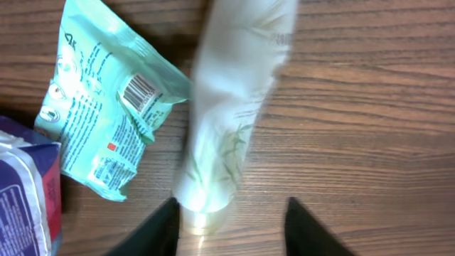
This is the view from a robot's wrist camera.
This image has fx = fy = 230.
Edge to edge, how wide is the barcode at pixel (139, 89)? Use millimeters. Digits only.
14

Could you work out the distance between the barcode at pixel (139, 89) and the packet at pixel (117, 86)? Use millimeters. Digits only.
13

